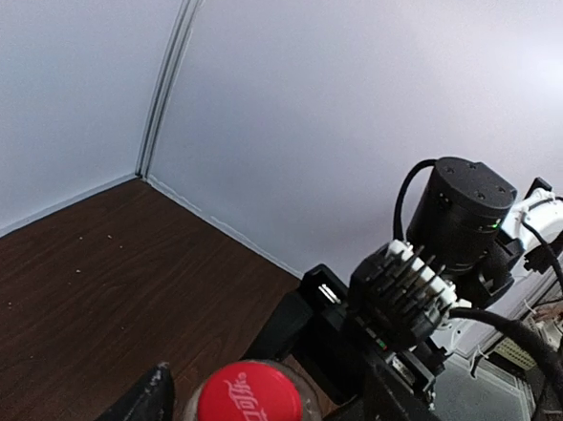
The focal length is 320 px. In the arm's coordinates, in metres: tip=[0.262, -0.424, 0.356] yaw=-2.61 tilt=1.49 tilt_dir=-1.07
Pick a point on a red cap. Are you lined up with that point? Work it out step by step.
Red cap: at (248, 398)
Where the gripper would land if lowered straight down: below the picture
Offset right in the picture ≈ -0.009 m
Offset up in the picture ≈ -0.013 m (measured in the arm's xy plane; from this camera angle, the point appears above the landing spot)
Picture right, in the arm's axes = (cos(yaw), sin(yaw)) = (cos(-2.61), sin(-2.61)) = (-0.862, -0.507)
Picture up, in the arm's axes = (-sin(yaw), cos(yaw)) = (0.507, -0.862)
Move = offset right · picture right + offset up · picture up = -0.009 · (-0.862, -0.507) + (-0.013) · (0.507, -0.862) = (0.001, 0.016) m
Goal = tip + move = (0.262, -0.424) + (0.001, 0.016) = (0.263, -0.408) m
Distance to move = √(0.001² + 0.016²) = 0.016 m
Lined up (within 0.02 m)? 0.016 < 0.02, so yes
